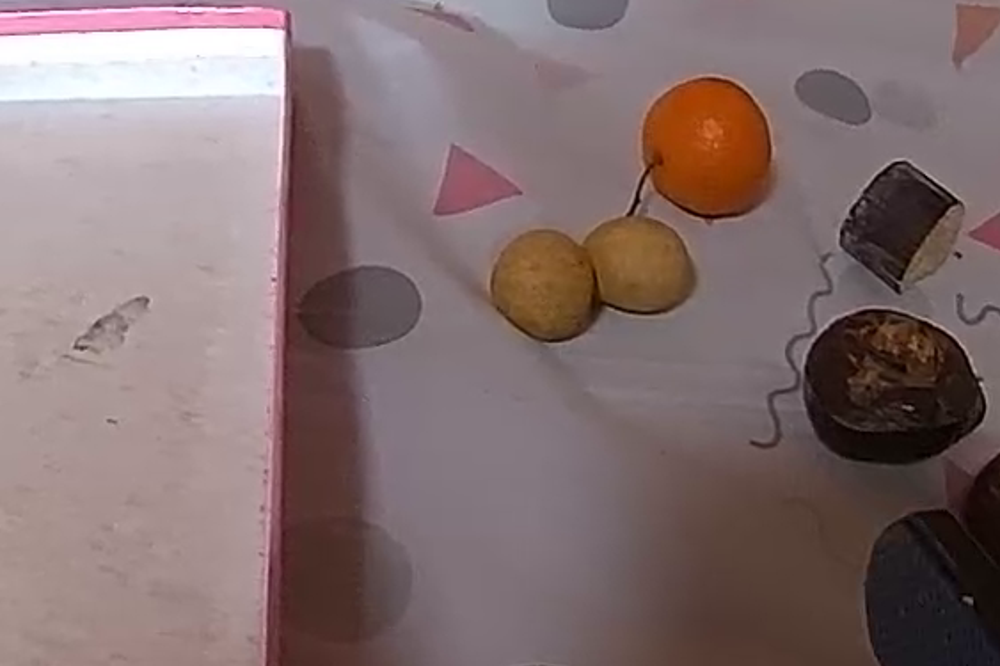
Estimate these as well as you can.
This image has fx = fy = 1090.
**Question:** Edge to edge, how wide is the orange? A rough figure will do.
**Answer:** Approximately 39 mm

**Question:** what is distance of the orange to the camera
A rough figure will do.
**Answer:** Approximately 311 mm

